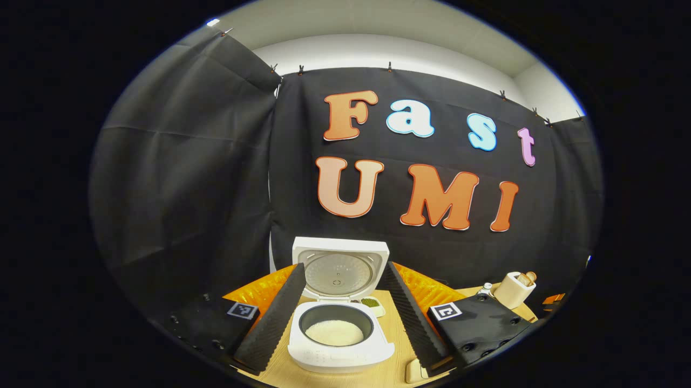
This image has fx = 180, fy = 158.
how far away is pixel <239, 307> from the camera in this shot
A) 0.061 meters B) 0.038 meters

A) 0.061 meters

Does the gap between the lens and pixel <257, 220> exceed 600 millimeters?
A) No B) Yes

B) Yes

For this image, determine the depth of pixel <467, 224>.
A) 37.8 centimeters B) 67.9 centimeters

B) 67.9 centimeters

